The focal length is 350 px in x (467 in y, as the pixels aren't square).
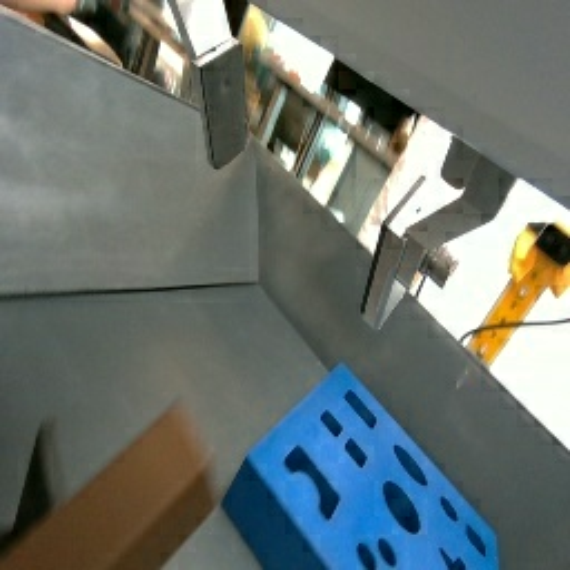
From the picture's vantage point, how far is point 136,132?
43.9 centimetres

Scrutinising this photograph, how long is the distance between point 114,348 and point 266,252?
32.0 centimetres

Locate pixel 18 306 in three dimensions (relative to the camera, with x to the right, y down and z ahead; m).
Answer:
(-0.237, 0.015, 0.315)

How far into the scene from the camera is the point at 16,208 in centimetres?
32.1

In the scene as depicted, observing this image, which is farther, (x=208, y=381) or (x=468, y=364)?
(x=468, y=364)

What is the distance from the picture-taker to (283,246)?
0.60 m

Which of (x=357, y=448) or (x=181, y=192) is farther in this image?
(x=181, y=192)

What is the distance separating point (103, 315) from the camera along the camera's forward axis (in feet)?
1.20

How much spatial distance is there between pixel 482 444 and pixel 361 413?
0.547ft

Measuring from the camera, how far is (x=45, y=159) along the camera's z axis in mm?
346

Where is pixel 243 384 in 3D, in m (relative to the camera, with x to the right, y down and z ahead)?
(-0.041, 0.089, 0.415)

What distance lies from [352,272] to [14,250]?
428mm

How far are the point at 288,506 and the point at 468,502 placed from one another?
0.32 m

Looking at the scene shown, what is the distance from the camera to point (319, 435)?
0.34 metres

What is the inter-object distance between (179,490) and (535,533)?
0.48m

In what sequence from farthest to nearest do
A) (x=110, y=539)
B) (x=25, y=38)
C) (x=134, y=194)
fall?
(x=134, y=194) → (x=25, y=38) → (x=110, y=539)

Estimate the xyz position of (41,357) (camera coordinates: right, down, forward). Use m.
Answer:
(-0.202, 0.046, 0.294)

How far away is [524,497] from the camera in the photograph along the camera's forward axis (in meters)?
0.42

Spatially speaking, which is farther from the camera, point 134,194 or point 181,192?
point 181,192

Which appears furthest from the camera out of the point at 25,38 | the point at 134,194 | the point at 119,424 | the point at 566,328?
the point at 566,328

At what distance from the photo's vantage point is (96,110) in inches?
15.63

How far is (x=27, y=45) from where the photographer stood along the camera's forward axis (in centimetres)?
34.6

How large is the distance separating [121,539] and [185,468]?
0.03 meters
